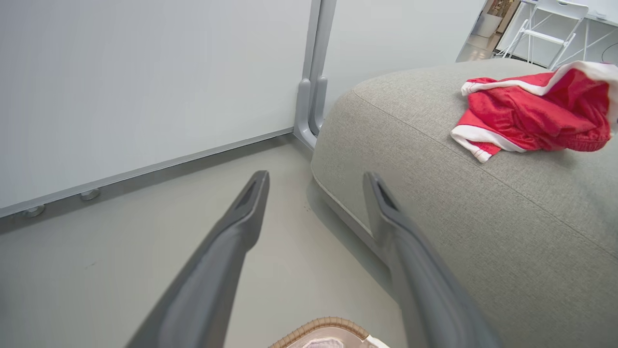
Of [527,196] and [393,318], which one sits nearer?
[527,196]

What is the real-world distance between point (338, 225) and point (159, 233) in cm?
44.4

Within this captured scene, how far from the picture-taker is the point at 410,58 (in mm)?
964

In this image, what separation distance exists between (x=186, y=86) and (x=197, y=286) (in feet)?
1.912

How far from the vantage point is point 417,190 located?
37.2cm

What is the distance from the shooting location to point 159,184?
2.109 ft

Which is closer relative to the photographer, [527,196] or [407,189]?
[527,196]

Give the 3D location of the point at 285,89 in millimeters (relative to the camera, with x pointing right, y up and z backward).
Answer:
(-72, 278, -693)

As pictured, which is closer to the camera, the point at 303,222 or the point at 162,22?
the point at 162,22

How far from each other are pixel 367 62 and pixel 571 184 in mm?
708

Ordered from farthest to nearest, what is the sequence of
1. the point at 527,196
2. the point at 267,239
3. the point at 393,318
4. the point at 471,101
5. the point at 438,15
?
the point at 438,15
the point at 267,239
the point at 393,318
the point at 471,101
the point at 527,196

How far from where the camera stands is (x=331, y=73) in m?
0.768

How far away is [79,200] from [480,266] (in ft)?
2.804

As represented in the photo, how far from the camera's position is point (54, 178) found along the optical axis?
47.5 cm

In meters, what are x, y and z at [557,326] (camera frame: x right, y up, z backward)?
(0.313, -0.180, -0.275)

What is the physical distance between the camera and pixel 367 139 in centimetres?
42.4

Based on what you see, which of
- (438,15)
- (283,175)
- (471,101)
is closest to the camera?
(471,101)

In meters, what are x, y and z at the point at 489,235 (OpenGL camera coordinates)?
(0.244, -0.070, -0.313)

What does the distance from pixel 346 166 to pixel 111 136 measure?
511mm

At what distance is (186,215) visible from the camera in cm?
59.1

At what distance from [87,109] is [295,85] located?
49.8 centimetres

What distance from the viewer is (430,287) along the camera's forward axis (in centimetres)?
6.5

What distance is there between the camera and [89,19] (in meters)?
0.362
